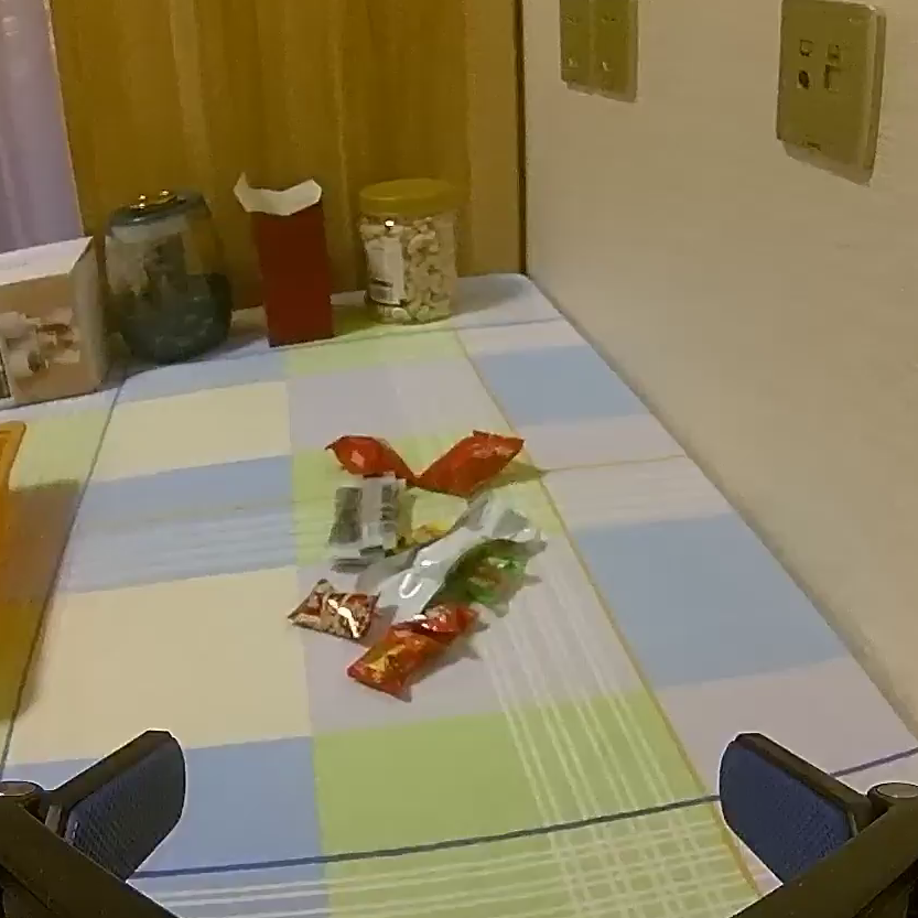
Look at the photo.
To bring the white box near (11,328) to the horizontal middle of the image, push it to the right.
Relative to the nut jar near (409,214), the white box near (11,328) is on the left in the image.
